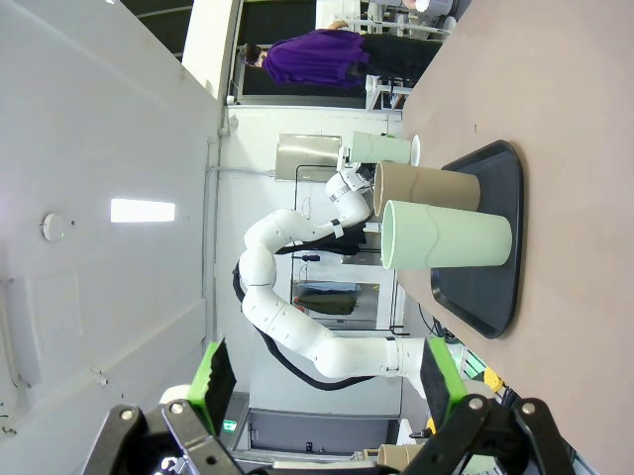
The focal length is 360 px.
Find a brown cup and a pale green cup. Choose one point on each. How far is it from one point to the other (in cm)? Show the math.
Brown cup: pixel (443, 188), depth ≈ 50.8 cm
Pale green cup: pixel (423, 237), depth ≈ 40.1 cm
Difference across the image ≈ 9.8 cm
Depth difference = 50.8 - 40.1 = 10.7 cm
Total distance = √(difference across the image² + depth difference²) = √(9.8² + 10.7²) = 14.5 cm
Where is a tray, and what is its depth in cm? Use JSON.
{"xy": [478, 294], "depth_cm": 49.9}
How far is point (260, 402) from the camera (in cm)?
434.7
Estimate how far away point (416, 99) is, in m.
0.91
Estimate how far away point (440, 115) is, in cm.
71.3
